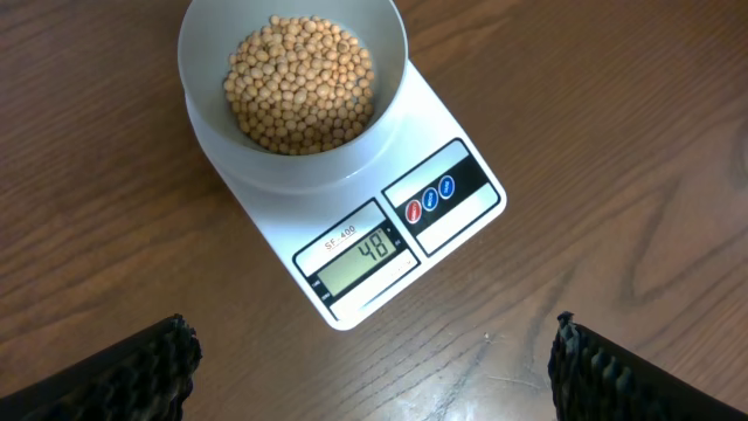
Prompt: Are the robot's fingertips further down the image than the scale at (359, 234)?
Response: Yes.

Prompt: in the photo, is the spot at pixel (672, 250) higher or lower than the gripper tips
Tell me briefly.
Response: In the photo, the spot at pixel (672, 250) appears higher than the gripper tips.

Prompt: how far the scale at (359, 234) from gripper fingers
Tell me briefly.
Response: approx 0.156 m

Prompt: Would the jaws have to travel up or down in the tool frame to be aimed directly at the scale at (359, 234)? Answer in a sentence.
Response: Shift down.

